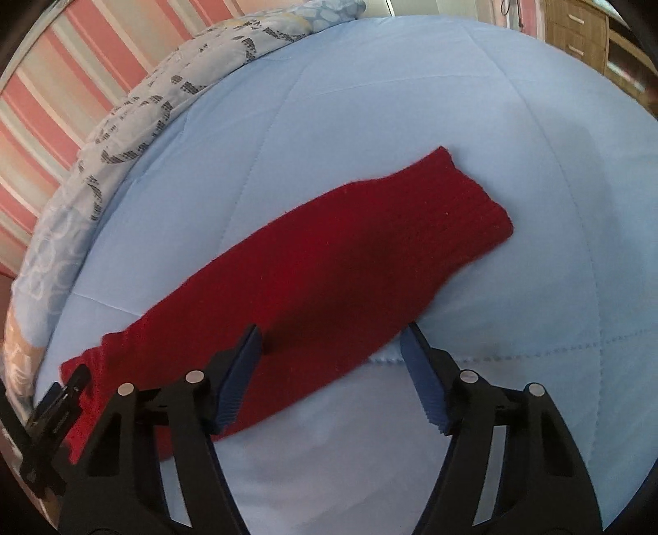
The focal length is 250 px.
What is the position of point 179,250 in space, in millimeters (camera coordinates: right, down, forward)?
(-140, -12, 208)

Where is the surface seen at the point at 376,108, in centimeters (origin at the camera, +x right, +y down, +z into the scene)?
(4.4, -14.4, 20.2)

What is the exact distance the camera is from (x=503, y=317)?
10.4cm

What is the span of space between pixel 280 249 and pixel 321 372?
0.258 ft

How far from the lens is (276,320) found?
13.4 centimetres

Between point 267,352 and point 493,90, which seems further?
point 493,90

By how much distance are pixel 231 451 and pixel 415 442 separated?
107mm

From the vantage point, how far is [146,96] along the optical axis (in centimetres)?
33.9

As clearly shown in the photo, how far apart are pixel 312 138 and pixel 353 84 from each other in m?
0.104

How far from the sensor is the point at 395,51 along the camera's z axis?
0.256m

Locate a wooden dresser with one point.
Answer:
(584,33)

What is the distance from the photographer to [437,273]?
121 millimetres

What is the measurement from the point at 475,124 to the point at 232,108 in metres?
0.323

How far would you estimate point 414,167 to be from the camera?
0.152 meters

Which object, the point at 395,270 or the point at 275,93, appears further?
the point at 275,93

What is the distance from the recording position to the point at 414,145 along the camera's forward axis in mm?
167

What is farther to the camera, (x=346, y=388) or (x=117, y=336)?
(x=117, y=336)

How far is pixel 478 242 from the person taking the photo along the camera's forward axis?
120mm
